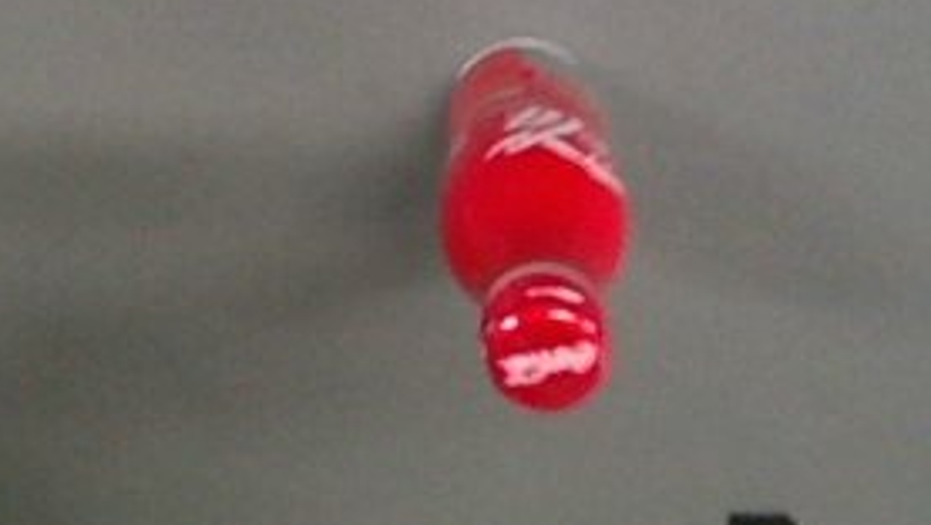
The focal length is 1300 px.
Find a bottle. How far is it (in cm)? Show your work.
Pixel: (536, 206)
Opposite edges: (441, 225), (626, 225)
Span in the image = 626 - 441 = 185 px
True span ~ 4.6 cm
Depth = focal length * true span / span in the image = 1300 * 4.6 / 185 = 32.3 cm
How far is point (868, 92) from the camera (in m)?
0.452
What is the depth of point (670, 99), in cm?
45.4
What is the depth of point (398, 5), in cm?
44.8
